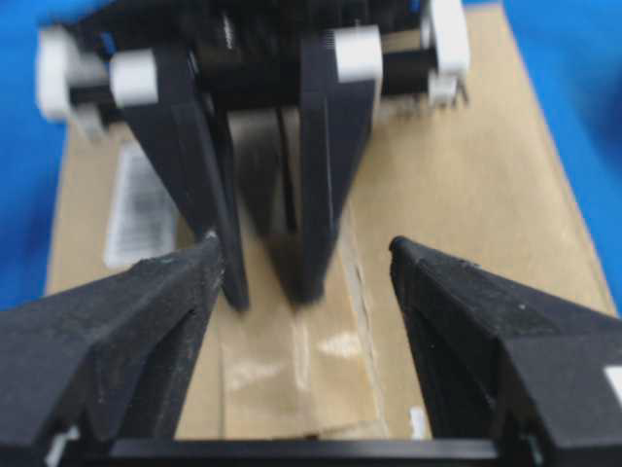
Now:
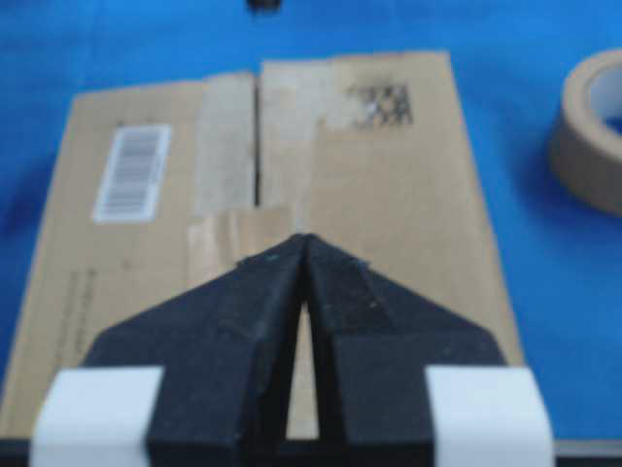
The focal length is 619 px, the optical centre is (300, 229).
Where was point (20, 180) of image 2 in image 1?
[38, 194]
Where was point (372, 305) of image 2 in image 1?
on the gripper
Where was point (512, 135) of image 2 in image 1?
[583, 73]
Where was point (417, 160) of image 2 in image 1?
[482, 153]
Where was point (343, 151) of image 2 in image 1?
[389, 151]
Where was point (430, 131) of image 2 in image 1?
[493, 112]
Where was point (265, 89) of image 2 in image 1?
hidden
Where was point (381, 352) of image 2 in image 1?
on the gripper
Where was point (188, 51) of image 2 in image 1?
hidden
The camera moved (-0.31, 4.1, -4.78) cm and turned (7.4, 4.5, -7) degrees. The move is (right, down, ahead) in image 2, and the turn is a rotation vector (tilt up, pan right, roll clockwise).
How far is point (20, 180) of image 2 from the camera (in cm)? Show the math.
Match in image 1: (38, 194)
Lens distortion: small
Without the rotation = (38, 194) rotated by (-7.4, -4.5, 7) degrees = (-19, 238)
Parallax in y = 238 − 180 = 58 px
Pixels from centre = 238 − 229 = 9 px
Depth = (focal length × move down − pixels from centre × move ahead) / parallax = (619 × 4.1 − 9 × (-4.78)) / 58 = (2537.9 − (-43.02)) / 58 = 2580.92 / 58 = 44.5 cm
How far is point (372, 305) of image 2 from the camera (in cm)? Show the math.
Match in image 1: it moves with the camera, so can't triangulate
Estimated depth ≈ 8.9 cm
